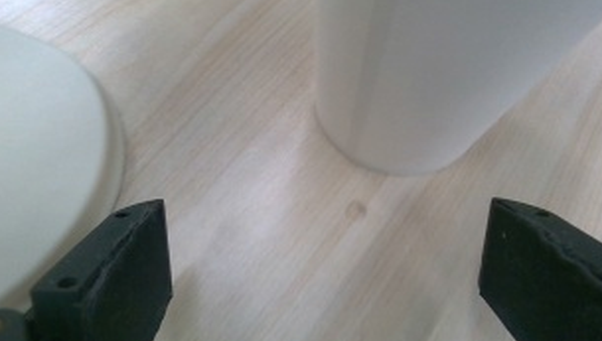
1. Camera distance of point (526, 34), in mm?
84 mm.
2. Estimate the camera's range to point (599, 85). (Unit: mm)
158 mm.
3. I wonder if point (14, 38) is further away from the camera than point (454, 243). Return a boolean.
True
